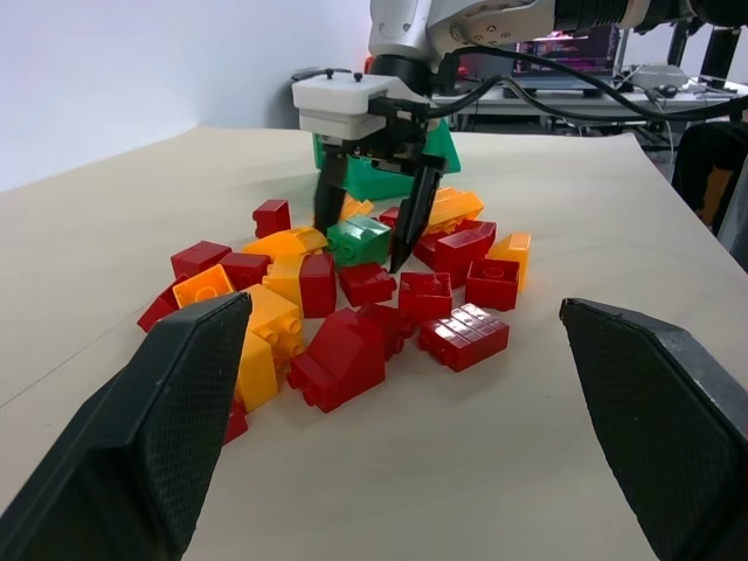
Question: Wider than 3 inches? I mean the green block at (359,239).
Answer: no

